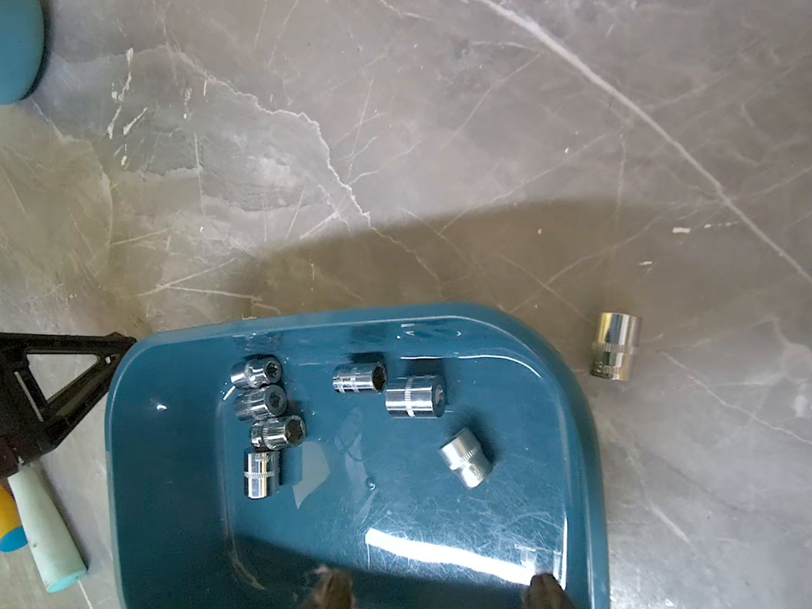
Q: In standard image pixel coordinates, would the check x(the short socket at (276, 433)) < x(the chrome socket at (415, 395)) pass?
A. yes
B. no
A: A
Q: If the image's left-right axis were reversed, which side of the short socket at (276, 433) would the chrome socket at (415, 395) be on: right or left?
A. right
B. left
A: B
